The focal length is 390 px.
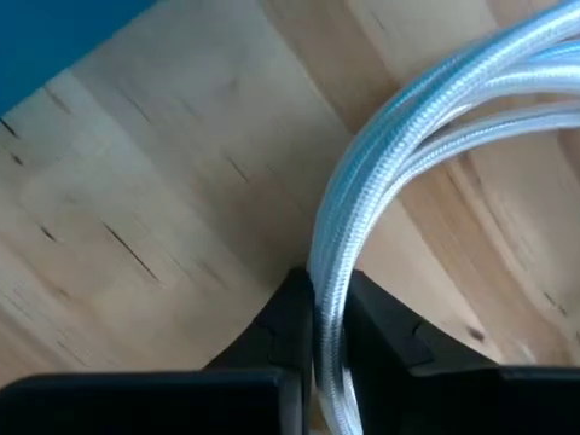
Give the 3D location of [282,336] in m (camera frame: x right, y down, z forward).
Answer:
(-0.001, 0.021, 0.068)

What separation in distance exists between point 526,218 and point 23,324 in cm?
14.0

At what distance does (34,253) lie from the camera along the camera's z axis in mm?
98

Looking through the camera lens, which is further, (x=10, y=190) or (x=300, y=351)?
(x=10, y=190)

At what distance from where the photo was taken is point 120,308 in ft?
0.342

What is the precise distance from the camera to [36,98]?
0.288 ft

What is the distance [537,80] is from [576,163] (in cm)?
3.2

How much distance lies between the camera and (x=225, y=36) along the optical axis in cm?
8.8

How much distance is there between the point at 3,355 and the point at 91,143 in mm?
64

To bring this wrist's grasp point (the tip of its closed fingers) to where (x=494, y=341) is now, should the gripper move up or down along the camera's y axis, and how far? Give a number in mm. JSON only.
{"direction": "down", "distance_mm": 20}

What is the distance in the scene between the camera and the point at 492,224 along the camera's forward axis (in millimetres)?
108

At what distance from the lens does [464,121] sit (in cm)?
9.7

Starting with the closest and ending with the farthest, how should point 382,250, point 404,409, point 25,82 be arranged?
point 404,409, point 25,82, point 382,250

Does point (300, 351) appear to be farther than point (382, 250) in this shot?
No

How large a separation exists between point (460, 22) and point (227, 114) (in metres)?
0.060

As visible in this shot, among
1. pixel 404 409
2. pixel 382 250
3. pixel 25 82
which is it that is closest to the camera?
pixel 404 409

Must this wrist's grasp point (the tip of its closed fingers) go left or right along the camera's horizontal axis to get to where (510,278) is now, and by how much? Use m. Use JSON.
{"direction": "right", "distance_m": 0.053}

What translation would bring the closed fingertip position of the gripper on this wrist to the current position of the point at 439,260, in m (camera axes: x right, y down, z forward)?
(0.031, -0.007, 0.001)

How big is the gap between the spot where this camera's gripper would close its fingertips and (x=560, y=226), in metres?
0.068

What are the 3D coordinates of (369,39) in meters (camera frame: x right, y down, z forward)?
(0.019, -0.042, 0.091)

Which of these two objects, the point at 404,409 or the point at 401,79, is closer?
the point at 404,409

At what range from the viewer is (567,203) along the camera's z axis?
0.109 meters

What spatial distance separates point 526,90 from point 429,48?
0.080 ft

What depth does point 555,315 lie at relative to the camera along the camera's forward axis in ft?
0.391

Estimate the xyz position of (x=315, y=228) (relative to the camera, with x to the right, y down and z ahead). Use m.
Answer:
(0.006, 0.003, 0.097)

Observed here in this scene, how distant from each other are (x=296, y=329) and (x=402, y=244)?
0.049 metres

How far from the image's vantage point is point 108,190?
0.312 ft
